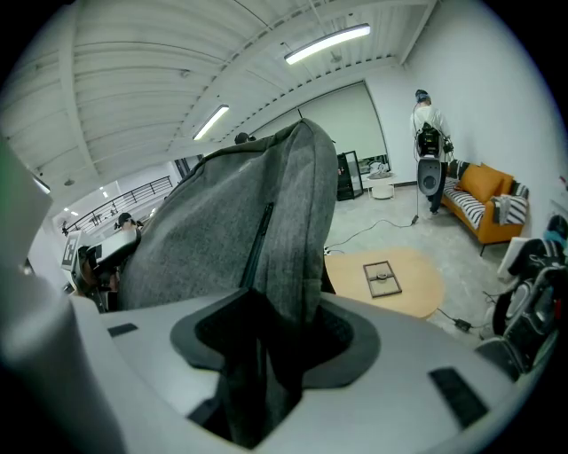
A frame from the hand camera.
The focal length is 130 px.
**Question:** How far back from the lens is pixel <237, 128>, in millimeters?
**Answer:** about 3138 mm

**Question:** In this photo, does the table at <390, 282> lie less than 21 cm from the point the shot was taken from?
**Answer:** no

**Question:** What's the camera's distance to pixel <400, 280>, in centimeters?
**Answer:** about 47.4 cm

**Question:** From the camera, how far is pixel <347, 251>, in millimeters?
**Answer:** about 1407 mm

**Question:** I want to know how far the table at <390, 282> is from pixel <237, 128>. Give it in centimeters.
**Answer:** about 433.6 cm

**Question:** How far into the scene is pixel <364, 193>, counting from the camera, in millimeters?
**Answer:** about 2590 mm

